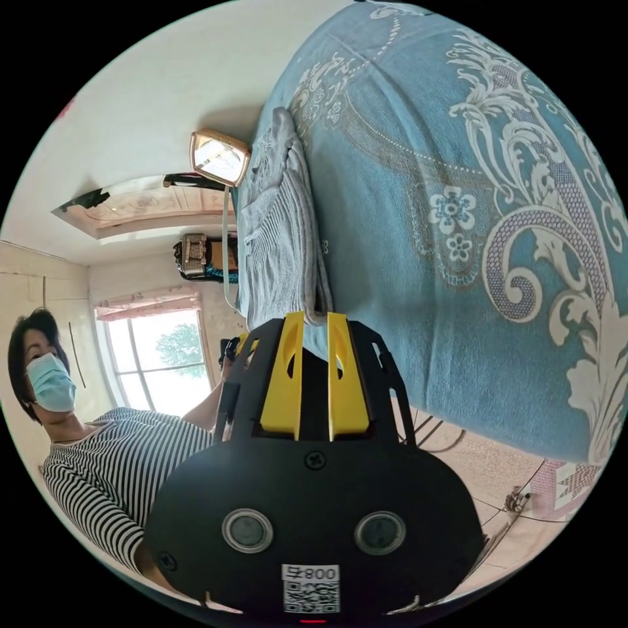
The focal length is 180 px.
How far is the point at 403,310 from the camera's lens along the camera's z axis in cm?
13.7

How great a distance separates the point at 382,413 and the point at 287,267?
0.300 meters

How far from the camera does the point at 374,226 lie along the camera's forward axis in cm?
15.8

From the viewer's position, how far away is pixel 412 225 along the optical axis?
0.397ft

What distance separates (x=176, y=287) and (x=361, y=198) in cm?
318.5

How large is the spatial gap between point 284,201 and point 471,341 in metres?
0.344

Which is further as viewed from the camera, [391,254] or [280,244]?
[280,244]

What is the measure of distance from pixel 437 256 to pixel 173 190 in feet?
6.105

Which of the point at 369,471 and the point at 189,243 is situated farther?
the point at 189,243

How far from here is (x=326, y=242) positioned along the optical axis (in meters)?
0.231

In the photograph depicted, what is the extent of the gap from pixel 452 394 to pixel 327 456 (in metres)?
0.108

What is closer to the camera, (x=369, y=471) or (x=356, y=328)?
(x=369, y=471)

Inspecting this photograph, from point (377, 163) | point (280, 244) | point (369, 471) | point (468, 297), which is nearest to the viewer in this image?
point (369, 471)

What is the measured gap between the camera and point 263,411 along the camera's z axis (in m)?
0.063

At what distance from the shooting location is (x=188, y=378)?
2.829 metres

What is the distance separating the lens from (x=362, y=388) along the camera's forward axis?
7.2 cm

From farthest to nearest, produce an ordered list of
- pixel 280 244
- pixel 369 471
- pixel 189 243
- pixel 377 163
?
pixel 189 243 > pixel 280 244 > pixel 377 163 > pixel 369 471

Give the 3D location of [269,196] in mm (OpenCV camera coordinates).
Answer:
(-106, -280, 359)

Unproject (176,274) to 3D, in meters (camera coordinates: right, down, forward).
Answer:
(-2.203, -0.702, 2.351)

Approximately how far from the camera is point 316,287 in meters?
0.237

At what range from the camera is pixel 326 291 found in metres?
0.228

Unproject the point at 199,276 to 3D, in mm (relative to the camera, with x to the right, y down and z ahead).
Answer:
(-1555, -567, 2117)

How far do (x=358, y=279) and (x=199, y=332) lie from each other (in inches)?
128.08
